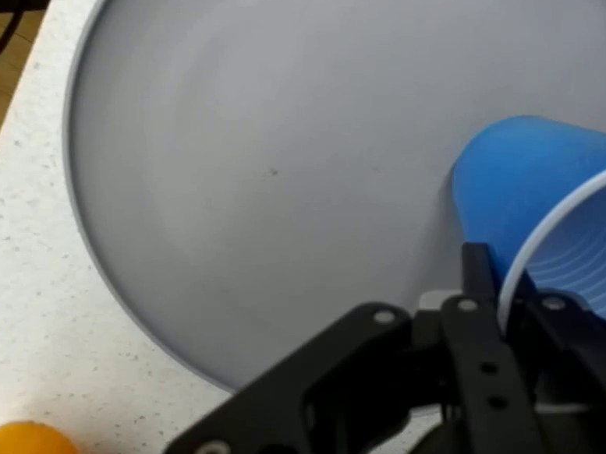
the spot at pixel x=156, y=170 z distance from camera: 272 mm
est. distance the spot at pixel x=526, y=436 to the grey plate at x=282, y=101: 204 mm
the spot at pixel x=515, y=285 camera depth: 132 mm
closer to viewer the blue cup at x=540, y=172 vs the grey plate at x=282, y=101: The blue cup
